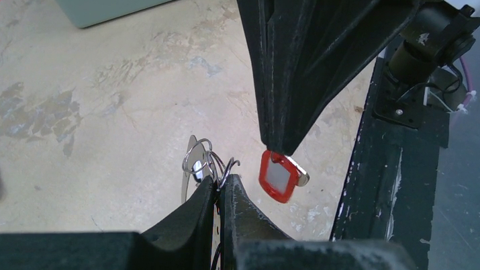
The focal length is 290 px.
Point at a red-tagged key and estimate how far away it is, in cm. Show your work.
Position in the image: (282, 175)
Edges: (261, 159), (293, 188)
Size in the image = √((293 − 261)² + (188 − 159)²) = 43 px
Actual size ≈ 2.0 cm
Depth = focal length × actual size ÷ size in the image = 290 × 2.0 ÷ 43 = 13.5 cm
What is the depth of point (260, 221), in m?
0.093
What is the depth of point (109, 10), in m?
0.507
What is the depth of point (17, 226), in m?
0.351
